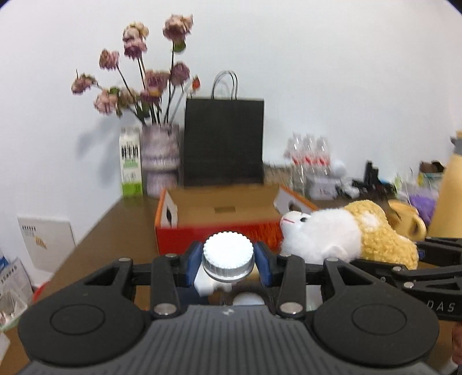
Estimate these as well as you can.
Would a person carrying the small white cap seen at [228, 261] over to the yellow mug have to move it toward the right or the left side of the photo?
Right.
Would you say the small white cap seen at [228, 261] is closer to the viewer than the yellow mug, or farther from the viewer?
Closer.
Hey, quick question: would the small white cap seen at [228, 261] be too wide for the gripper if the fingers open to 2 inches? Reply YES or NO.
NO.
